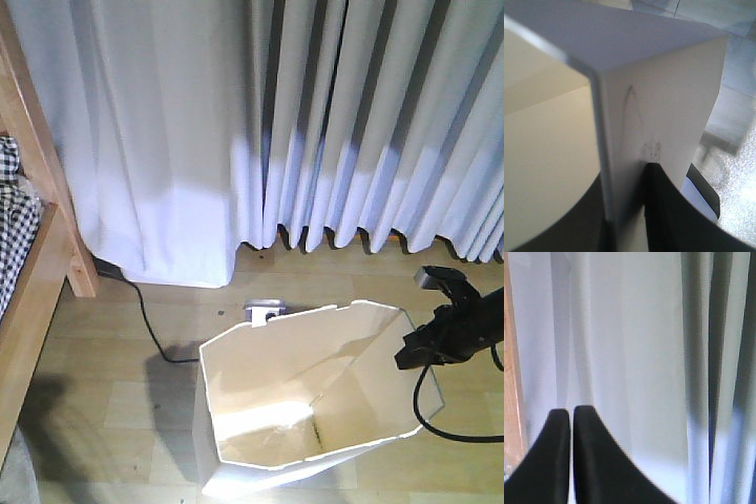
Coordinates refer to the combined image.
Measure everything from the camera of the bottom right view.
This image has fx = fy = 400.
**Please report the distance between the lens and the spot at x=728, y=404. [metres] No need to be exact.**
About 1.17 metres.

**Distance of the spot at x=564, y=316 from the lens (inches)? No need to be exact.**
About 38 inches.

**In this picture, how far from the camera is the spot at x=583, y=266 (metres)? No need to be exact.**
About 0.86 metres.

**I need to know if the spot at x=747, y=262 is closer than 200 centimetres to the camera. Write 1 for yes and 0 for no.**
1

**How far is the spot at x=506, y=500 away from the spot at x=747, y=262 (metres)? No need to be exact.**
About 1.04 metres.

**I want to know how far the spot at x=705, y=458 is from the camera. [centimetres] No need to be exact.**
About 122 centimetres.

